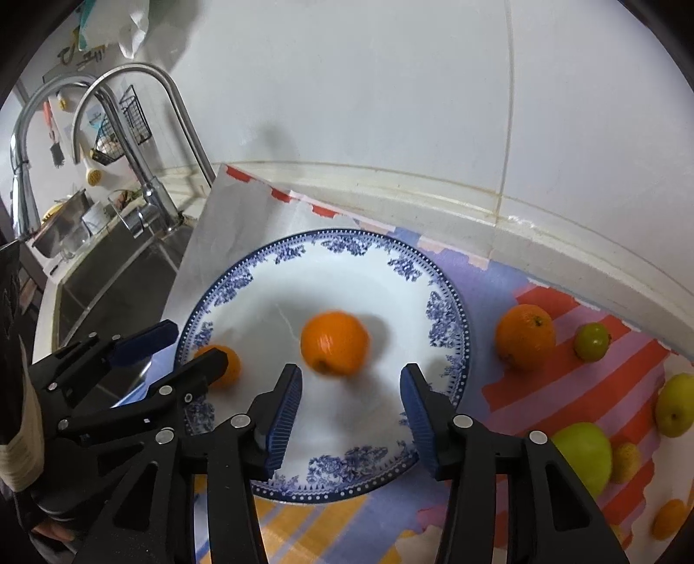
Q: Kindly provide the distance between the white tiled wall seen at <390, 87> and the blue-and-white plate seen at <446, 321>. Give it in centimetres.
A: Approximately 17.4 centimetres.
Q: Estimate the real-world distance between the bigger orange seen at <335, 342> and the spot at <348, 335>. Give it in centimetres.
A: Approximately 1.0 centimetres.
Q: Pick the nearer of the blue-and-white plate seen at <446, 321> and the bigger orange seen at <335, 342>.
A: The bigger orange.
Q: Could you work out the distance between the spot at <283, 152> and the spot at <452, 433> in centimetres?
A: Approximately 30.0 centimetres.
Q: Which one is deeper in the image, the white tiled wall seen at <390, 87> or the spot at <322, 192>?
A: The spot at <322, 192>.
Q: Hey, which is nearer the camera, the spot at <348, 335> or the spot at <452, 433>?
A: The spot at <452, 433>.
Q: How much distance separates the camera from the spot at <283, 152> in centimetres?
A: Approximately 26.1 centimetres.
